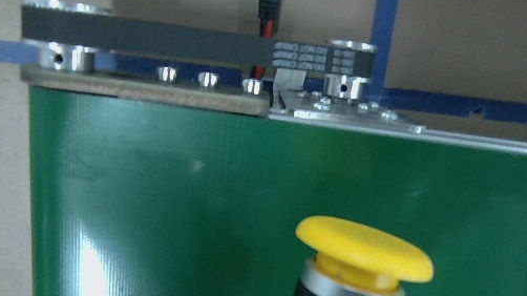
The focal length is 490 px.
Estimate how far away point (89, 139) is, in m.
0.160
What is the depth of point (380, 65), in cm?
22.7
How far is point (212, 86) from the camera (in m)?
0.165
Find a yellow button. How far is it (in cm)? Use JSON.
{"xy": [362, 257], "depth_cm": 13.9}
